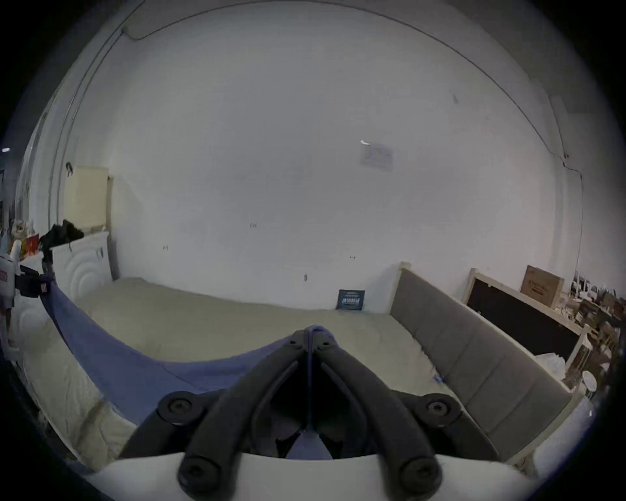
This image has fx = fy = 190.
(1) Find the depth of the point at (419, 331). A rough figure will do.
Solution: Approximately 760 mm
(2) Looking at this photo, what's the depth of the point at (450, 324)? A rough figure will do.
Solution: Approximately 582 mm
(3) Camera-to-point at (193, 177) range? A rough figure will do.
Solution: Approximately 935 mm
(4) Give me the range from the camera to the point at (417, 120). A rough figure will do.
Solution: Approximately 946 mm
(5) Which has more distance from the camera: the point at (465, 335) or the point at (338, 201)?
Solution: The point at (338, 201)
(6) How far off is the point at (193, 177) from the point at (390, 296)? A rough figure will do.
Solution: Approximately 1499 mm
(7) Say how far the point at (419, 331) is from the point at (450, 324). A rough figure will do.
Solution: Approximately 206 mm
